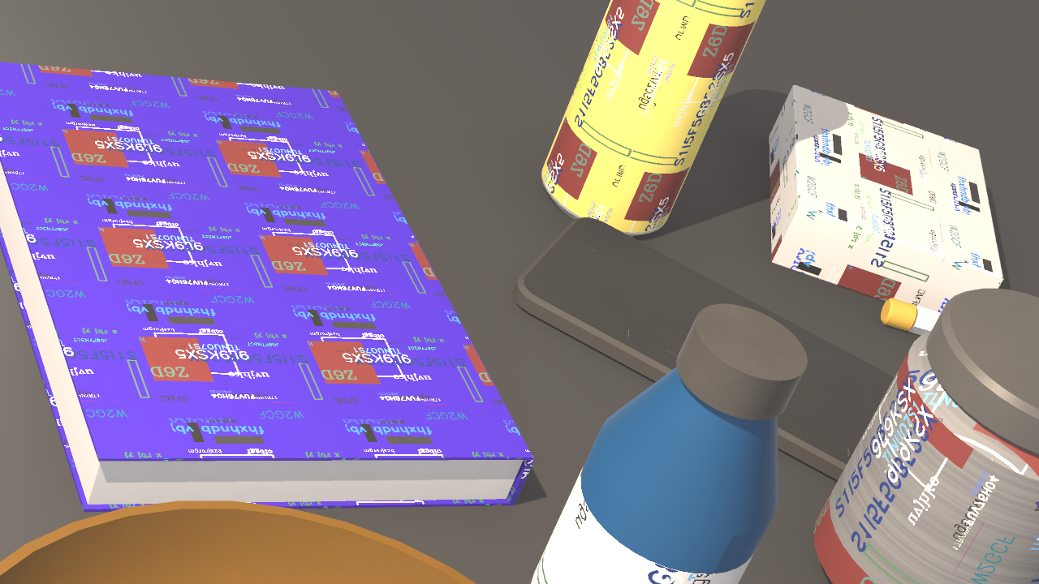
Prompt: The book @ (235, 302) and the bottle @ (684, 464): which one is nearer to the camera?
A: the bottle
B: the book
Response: A

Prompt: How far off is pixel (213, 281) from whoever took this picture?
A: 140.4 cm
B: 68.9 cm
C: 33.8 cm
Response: B

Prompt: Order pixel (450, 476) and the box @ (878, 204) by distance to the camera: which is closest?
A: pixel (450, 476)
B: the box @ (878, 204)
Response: A

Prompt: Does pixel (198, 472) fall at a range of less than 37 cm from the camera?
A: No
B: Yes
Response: A

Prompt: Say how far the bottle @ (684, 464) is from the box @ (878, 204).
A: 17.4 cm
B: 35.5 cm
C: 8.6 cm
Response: B

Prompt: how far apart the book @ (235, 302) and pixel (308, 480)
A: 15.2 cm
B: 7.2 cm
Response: B

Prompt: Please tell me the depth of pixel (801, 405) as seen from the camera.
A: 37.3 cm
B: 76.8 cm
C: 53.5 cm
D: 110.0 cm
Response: B

